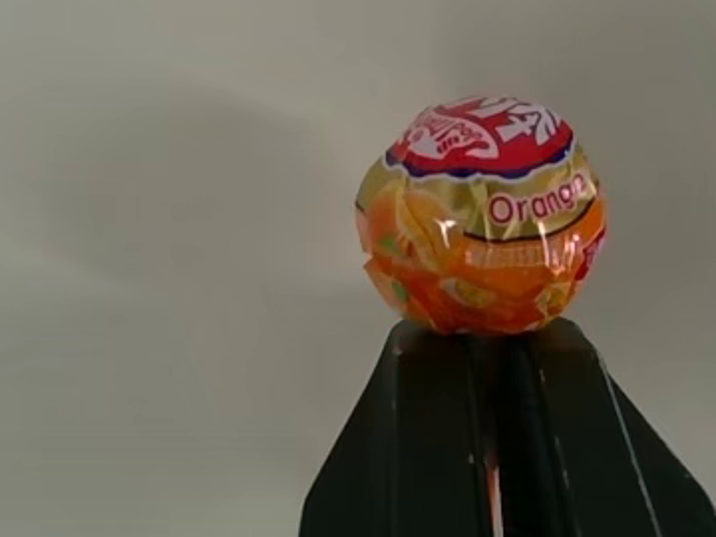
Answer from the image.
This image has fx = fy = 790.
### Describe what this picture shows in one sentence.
A round orange-flavoured lollipop in a shiny red, gold and orange wrapper sits at the tips of a black gripper against a plain pale grey background.

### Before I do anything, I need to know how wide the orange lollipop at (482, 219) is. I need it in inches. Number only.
1.1

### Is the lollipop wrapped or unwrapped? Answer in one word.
Wrapped

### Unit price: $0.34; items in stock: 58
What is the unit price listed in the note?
$0.34 per unit

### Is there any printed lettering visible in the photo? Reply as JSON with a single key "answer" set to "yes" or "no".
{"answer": "yes"}

